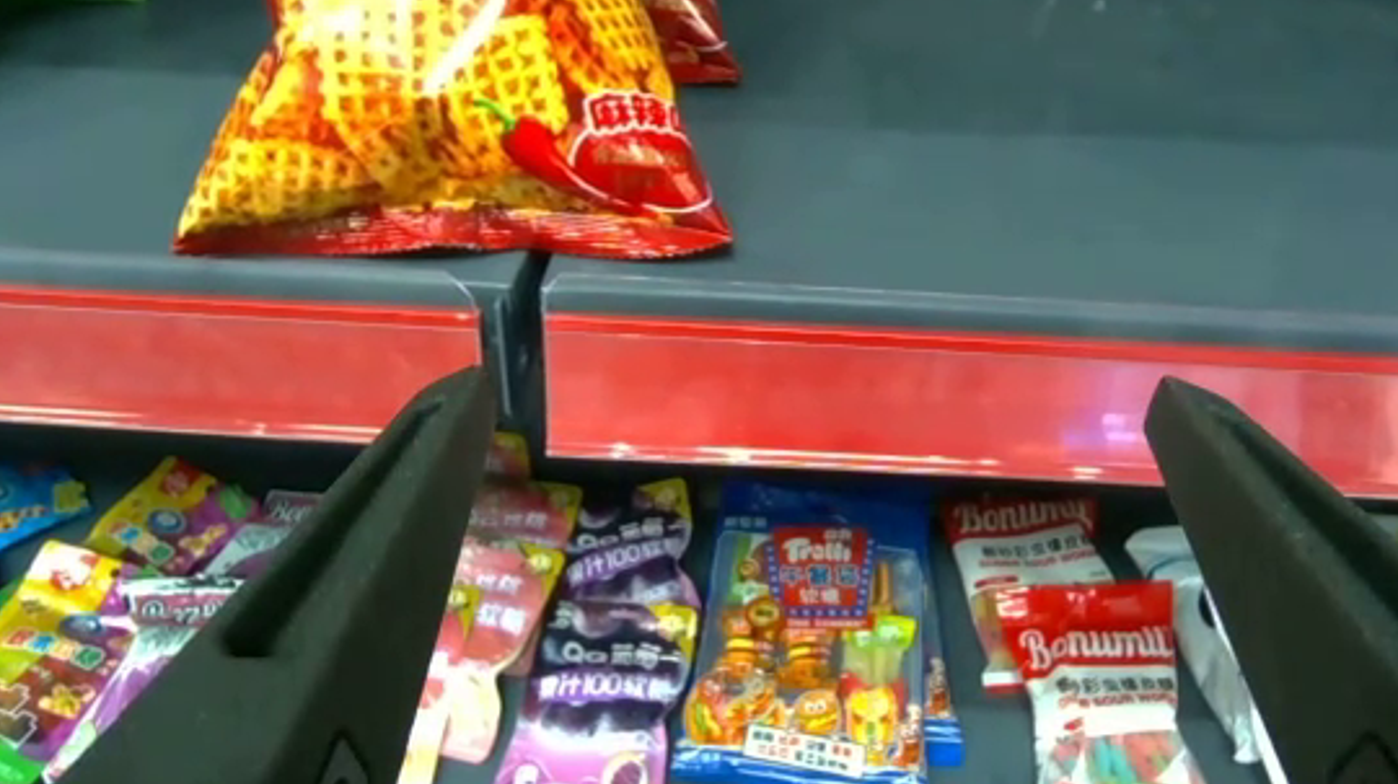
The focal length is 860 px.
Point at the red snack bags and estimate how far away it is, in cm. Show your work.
Position in the image: (454, 115)
Edges: (229, 108), (676, 108)
Apparent size = 676 − 229 = 447 px
True size ≈ 10.6 cm
Distance from the camera = focal length × true size ÷ apparent size = 860 × 10.6 ÷ 447 = 20.4 cm
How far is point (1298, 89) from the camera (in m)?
0.307
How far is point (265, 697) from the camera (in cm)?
7.0
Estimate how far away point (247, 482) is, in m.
0.619
